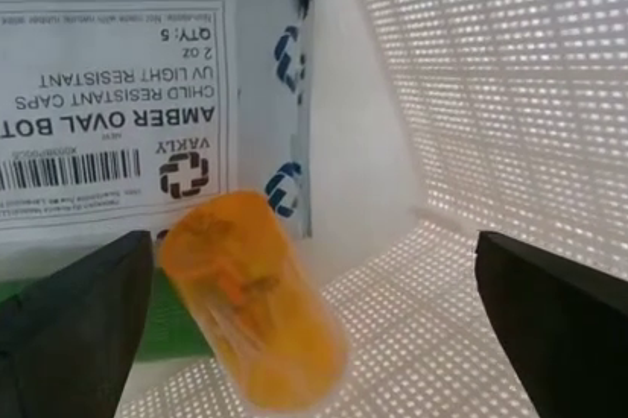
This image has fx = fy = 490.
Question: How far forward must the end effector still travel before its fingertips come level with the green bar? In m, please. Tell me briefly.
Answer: 0.050 m from the fingertips.

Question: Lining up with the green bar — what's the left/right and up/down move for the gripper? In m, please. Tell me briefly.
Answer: It needs 0.046 m left and 0.064 m down.

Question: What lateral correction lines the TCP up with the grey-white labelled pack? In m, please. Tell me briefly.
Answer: Estimate: 0.074 m left.

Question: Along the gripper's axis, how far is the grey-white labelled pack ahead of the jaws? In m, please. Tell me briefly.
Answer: About 0.043 m along the axis.

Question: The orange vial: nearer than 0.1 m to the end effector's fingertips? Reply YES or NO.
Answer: YES.

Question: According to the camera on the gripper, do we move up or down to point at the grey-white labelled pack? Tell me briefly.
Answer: Up, in its own frame.

